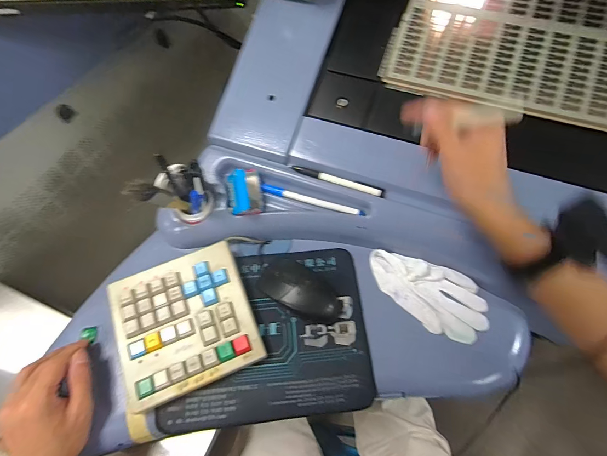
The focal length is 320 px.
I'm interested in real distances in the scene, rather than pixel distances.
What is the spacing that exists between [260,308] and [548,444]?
3.708 ft

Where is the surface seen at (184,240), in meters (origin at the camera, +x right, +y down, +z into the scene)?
(-0.171, 0.018, 0.459)

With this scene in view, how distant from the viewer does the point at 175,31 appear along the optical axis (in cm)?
84.3

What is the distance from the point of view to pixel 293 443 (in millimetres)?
546

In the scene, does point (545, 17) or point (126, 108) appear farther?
point (126, 108)

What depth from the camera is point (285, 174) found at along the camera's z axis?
0.447 metres

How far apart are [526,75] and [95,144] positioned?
2.858 feet

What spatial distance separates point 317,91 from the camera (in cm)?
45.6

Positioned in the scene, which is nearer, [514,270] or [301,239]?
[514,270]

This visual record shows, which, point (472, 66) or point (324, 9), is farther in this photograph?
point (324, 9)

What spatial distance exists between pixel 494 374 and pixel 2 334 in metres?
0.752

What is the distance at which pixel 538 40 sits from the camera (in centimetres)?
41.4

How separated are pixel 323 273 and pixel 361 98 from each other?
0.251 metres

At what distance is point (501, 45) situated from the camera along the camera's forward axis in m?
0.424

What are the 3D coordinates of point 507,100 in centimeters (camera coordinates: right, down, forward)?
(26.0, -16.3, 40.5)

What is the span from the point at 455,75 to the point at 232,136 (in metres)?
0.316

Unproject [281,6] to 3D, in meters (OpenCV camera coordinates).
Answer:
(-0.032, -0.331, 0.475)

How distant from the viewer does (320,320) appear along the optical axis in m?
0.406

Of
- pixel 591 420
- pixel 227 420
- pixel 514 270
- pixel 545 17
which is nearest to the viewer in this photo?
pixel 514 270

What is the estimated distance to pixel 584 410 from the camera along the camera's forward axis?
0.844 metres

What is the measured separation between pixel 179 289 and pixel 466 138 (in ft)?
1.184

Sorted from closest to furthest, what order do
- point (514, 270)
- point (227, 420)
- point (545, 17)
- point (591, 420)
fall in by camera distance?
point (514, 270) < point (227, 420) < point (545, 17) < point (591, 420)

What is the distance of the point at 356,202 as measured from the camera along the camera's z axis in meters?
0.428
